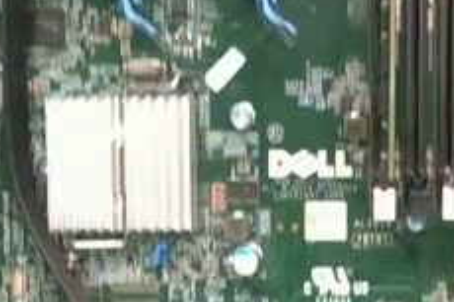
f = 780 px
Tell me if the silver heatsink is wider than 34 mm.
=> Yes.
